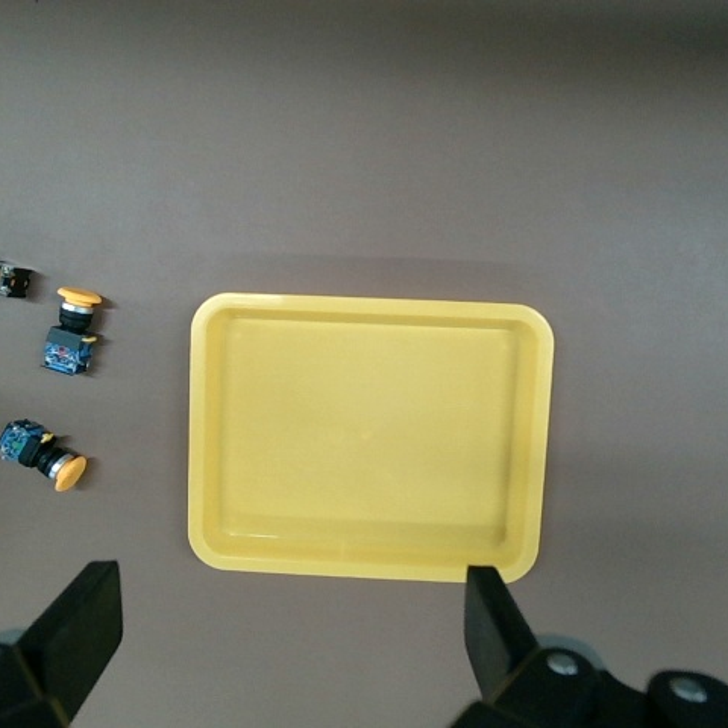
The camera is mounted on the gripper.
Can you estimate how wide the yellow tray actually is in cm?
~33.4 cm
